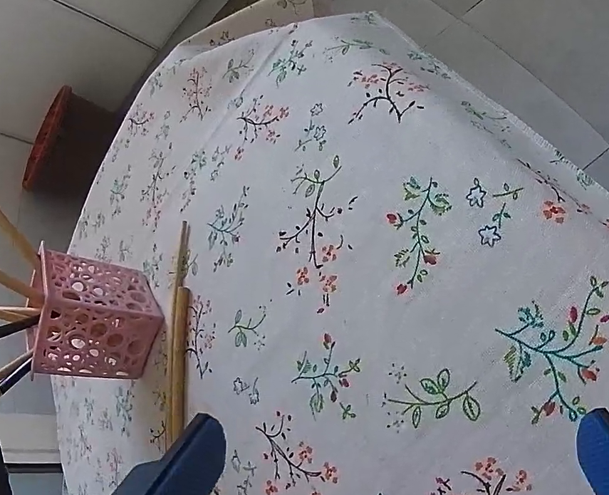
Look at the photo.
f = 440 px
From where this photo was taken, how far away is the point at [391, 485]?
Approx. 17.2 centimeters

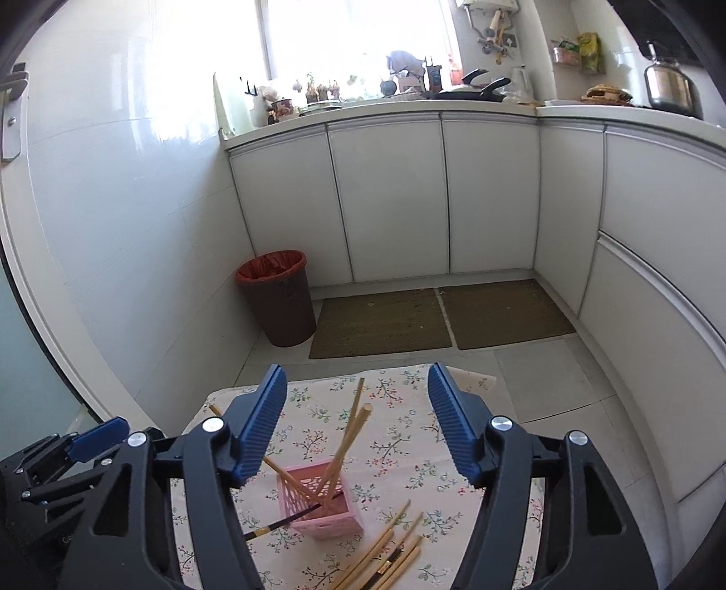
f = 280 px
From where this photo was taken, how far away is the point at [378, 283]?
Approx. 121.0 centimeters

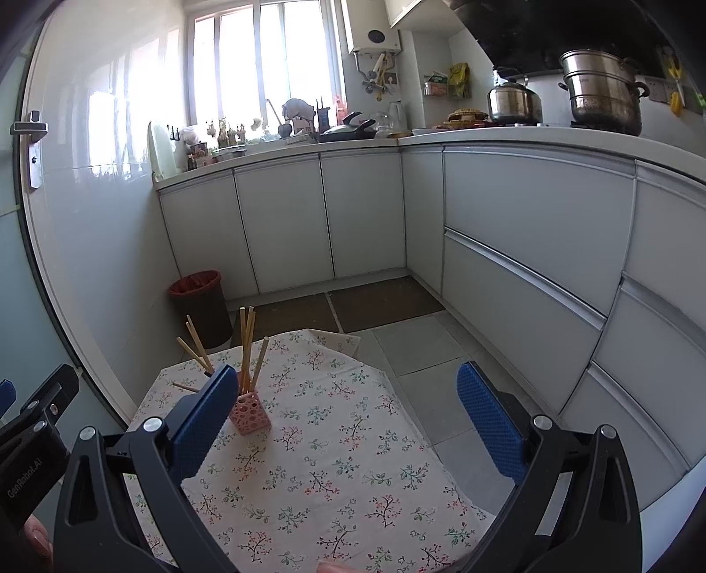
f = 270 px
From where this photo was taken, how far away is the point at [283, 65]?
Approx. 136.7 centimeters

